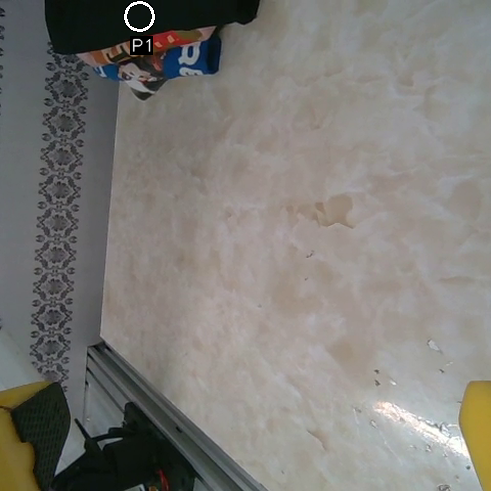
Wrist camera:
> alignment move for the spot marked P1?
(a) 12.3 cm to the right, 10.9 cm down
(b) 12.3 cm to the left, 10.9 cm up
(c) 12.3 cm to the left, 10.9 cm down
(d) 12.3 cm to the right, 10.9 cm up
(b) 12.3 cm to the left, 10.9 cm up
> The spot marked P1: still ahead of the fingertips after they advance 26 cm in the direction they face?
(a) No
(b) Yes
(b) Yes
